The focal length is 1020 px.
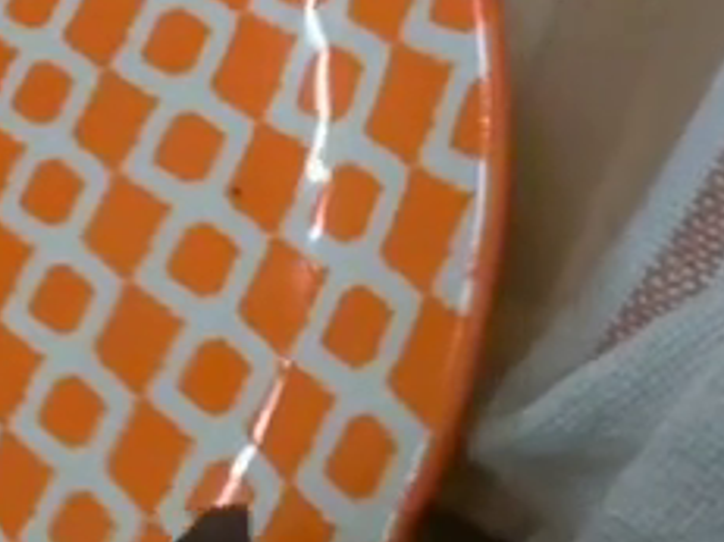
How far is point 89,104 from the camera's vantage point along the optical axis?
0.144m

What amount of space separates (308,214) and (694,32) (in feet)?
0.164

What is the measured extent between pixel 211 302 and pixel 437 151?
0.034 metres

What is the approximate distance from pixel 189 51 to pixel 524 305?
5.6 centimetres

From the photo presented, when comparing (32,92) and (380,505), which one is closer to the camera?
(380,505)

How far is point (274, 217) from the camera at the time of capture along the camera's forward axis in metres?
0.127

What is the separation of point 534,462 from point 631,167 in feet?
0.125

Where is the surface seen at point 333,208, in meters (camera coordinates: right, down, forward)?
(-0.004, -0.007, 0.122)

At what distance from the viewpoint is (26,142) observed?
14.6cm

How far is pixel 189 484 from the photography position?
122 millimetres

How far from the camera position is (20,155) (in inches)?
5.72

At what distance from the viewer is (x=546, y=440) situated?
112 mm

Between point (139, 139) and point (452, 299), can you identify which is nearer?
point (452, 299)

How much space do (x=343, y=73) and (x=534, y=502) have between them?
0.181ft

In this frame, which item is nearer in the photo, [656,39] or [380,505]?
[380,505]

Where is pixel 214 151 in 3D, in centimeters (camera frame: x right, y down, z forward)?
(-2.0, -1.5, 13.4)

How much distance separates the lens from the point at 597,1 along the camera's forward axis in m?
0.135

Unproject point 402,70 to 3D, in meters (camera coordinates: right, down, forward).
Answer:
(0.004, -0.023, 0.121)

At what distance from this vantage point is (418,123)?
0.119 m

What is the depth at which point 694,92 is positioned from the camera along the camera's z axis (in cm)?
12.8

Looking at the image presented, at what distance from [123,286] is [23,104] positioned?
0.035 meters
